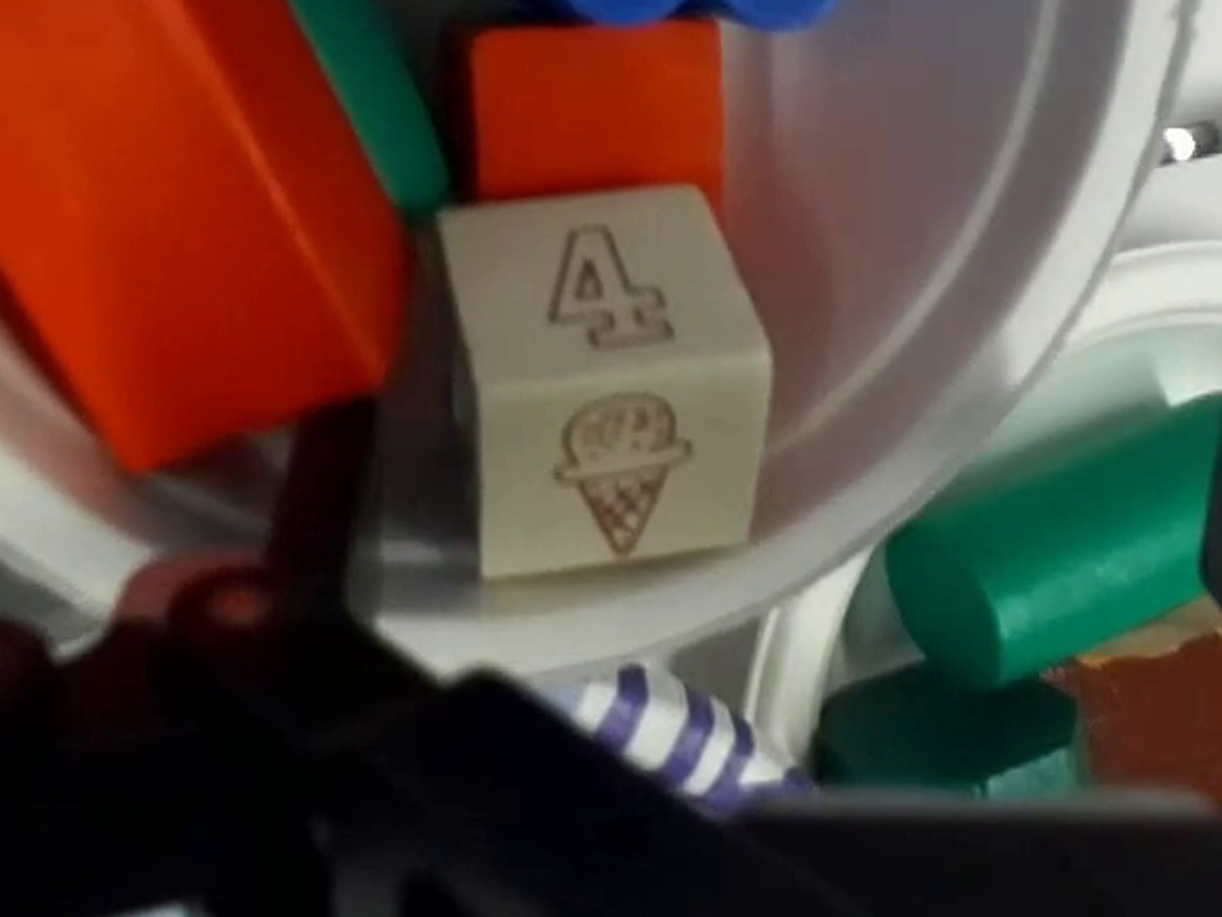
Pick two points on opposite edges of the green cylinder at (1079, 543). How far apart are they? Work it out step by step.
True span: about 3.1 cm
Edge pixels: (1041, 446), (1116, 638)
Apparent span = sqrt((1116 - 1041)^2 + (638 - 446)^2) = 206 px
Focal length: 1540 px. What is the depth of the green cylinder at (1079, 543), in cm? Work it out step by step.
Distance = focal length * true span / apparent span = 1540 * 3.1 / 206 = 23.2 cm
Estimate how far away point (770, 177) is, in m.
0.203
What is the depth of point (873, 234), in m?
0.193
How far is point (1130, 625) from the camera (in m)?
0.241
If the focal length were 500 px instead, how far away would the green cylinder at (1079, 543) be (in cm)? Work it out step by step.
Distance = focal length * true span / apparent span = 500 * 3.1 / 206 = 7.5 cm
